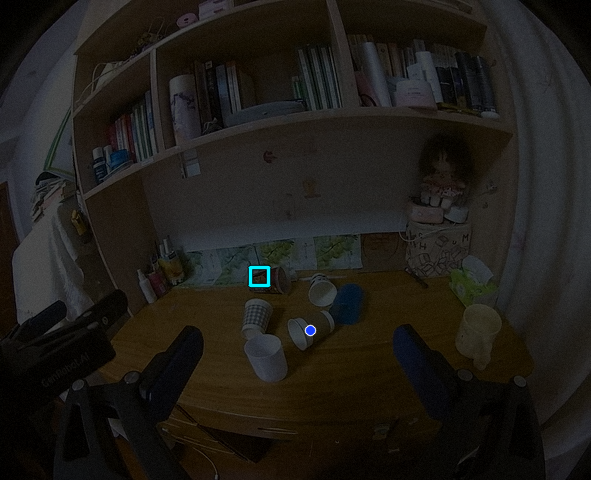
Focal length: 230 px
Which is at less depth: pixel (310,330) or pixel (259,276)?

Pixel (310,330)

